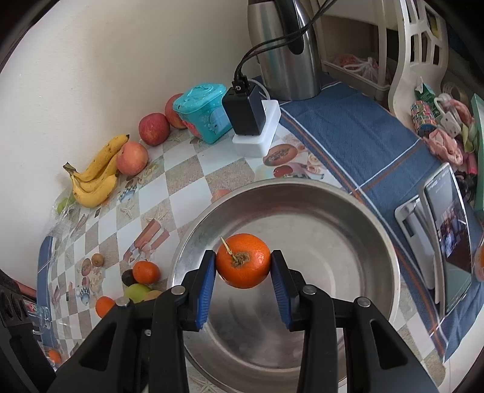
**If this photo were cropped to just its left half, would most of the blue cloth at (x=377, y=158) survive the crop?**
no

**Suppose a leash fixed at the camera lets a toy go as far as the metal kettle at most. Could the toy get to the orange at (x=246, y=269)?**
yes

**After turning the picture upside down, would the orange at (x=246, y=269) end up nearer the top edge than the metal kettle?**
yes

